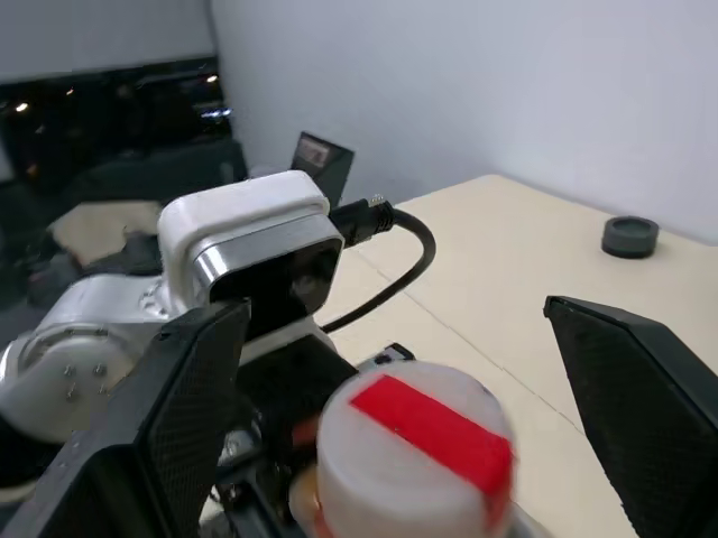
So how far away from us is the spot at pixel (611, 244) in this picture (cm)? 50.8cm
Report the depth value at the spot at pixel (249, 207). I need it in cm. 12.4cm
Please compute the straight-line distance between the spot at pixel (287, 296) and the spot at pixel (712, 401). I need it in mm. 107mm
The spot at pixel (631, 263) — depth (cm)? 49.7cm
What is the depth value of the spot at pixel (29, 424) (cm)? 17.2cm
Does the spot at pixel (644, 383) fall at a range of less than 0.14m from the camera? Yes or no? Yes
